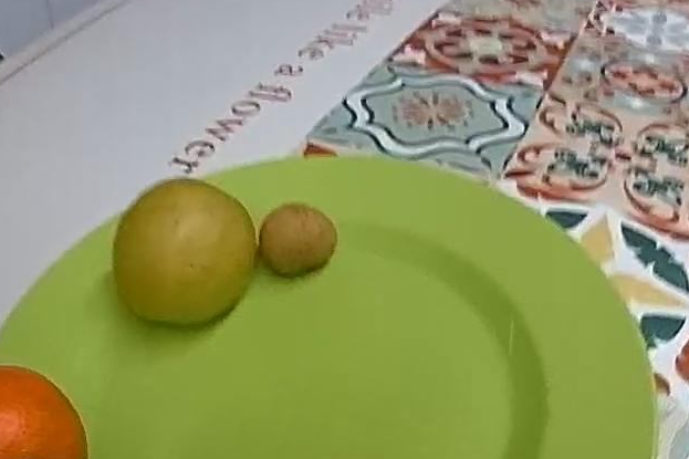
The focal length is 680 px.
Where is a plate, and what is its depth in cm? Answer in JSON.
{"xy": [461, 345], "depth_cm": 22.2}
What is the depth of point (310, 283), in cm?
24.6
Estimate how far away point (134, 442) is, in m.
0.205
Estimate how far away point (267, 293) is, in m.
0.244
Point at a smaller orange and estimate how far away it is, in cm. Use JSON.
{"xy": [1, 416], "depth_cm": 13.5}
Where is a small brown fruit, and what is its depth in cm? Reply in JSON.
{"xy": [295, 241], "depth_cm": 23.6}
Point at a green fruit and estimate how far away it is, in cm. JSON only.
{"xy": [185, 241], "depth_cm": 21.0}
